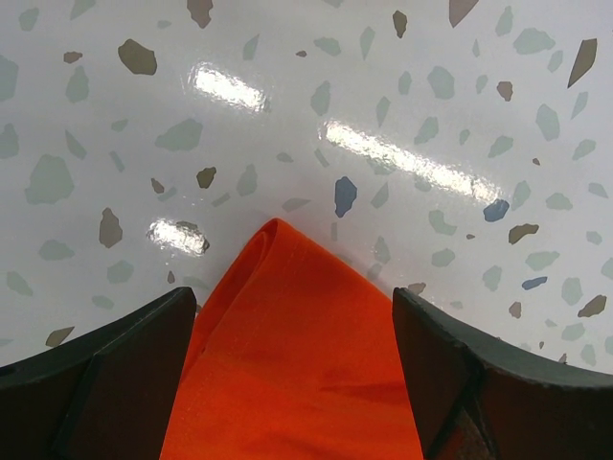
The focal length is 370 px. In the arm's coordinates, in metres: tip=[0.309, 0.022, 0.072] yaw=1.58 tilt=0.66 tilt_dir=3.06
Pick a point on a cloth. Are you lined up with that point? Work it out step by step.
Cloth: at (292, 376)
Going straight down, the gripper lands at: (289, 266)
Gap right in the image ~ 0.001 m
Gap up in the image ~ -0.065 m
Image right, in the arm's axes = (cos(yaw), sin(yaw)) = (cos(1.58), sin(1.58)) = (-0.009, 1.000)
Image up, in the arm's axes = (-sin(yaw), cos(yaw)) = (-1.000, -0.009)
Move = gap right * image right + gap up * image up = 0.001 * (-0.009, 1.000) + (-0.065) * (-1.000, -0.009) = (0.065, 0.002) m
New position = tip + move = (0.309, 0.022) + (0.065, 0.002) = (0.374, 0.024) m
Distance to move = sqrt(0.065**2 + 0.002**2) = 0.065 m
Lined up (within 0.02 m)? 0.065 >= 0.02, so no
